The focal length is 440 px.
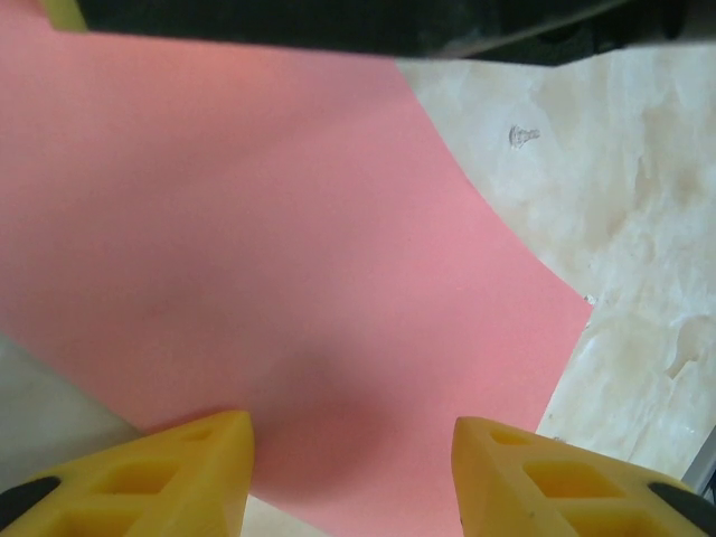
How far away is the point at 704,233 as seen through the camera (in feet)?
0.692

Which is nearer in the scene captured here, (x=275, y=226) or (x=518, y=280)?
(x=275, y=226)

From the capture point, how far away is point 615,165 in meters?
0.161

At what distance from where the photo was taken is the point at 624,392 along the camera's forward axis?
187 mm

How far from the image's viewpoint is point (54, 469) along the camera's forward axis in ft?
0.214

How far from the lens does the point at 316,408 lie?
0.104 metres

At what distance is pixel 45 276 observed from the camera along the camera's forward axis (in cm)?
7.2

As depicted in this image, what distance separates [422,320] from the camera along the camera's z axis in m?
0.119

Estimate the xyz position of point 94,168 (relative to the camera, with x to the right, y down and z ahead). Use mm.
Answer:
(-43, -18, 74)

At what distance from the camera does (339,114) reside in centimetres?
9.8

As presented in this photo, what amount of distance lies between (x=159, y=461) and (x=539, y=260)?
12.3 centimetres

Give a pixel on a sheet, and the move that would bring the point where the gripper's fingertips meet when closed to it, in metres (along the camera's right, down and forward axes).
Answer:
(448, 291), offset (0.026, -0.029, 0.029)

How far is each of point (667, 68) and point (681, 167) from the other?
0.143ft

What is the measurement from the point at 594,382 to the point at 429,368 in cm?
9.2

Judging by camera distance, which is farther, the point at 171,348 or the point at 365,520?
the point at 365,520

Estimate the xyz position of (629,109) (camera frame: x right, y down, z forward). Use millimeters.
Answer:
(103, -60, 161)

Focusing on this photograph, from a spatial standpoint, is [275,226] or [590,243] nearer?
[275,226]
